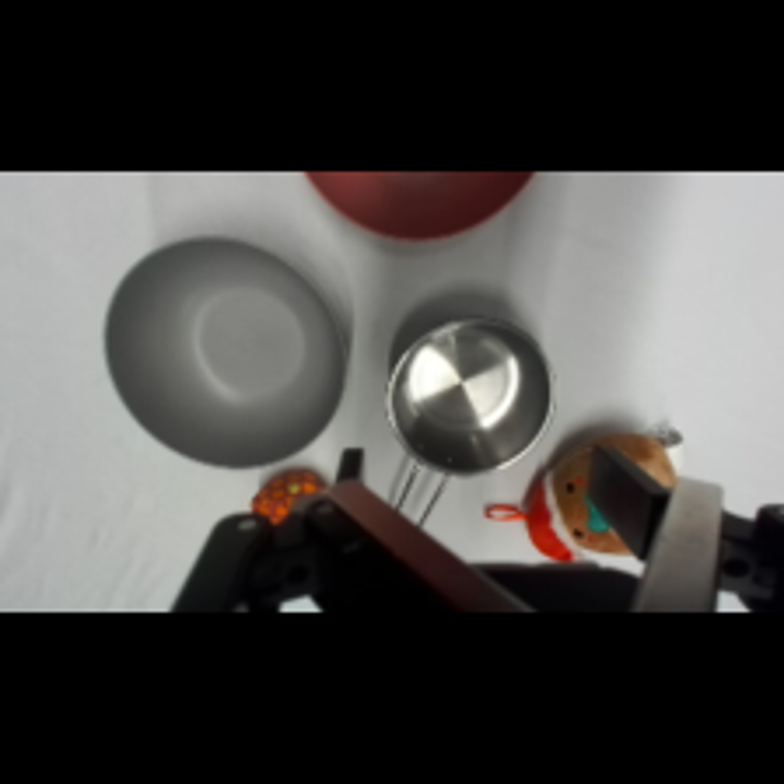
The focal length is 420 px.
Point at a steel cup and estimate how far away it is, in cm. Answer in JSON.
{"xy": [467, 397], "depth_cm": 38.0}
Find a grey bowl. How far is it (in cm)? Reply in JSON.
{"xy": [225, 351], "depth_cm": 36.5}
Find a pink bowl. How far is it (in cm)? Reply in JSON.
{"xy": [418, 197], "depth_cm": 32.4}
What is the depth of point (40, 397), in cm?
38.0
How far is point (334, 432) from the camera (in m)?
0.396
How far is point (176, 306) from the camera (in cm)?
34.0
